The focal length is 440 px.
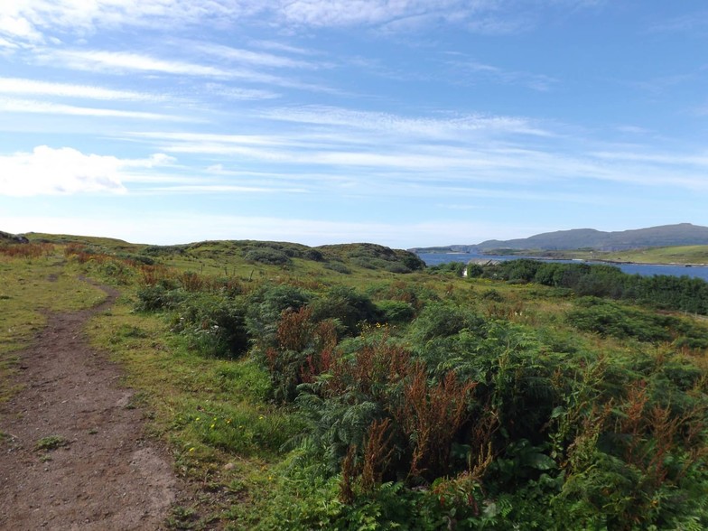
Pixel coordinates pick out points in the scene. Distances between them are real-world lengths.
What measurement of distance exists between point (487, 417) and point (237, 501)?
3095 millimetres

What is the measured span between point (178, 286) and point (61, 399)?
10207 millimetres

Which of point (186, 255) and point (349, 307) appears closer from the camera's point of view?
point (349, 307)

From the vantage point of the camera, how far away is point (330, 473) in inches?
209

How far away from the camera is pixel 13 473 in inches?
208

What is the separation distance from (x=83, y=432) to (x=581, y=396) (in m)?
6.86

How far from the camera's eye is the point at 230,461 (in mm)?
5828

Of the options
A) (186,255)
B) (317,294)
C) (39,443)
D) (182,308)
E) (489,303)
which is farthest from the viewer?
(186,255)

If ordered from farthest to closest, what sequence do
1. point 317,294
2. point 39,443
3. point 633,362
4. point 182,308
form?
1. point 317,294
2. point 182,308
3. point 633,362
4. point 39,443

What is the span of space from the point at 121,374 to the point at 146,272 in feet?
47.3

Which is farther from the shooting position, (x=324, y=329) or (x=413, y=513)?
(x=324, y=329)

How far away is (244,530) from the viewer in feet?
14.8

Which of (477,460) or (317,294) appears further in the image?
(317,294)

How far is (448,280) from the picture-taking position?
52.9 metres

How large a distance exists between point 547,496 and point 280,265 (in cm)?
4255

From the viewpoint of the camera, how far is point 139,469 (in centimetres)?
546

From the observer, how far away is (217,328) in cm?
1130

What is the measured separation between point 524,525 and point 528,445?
105 centimetres

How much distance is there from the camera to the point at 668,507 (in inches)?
169

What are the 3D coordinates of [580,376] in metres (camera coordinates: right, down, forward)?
(3.22, 1.58, 6.25)

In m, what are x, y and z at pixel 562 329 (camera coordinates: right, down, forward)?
(8.83, 2.70, 18.64)

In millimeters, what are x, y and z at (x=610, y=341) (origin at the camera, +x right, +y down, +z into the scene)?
(10027, 2989, 17203)

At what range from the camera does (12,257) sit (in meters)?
26.8
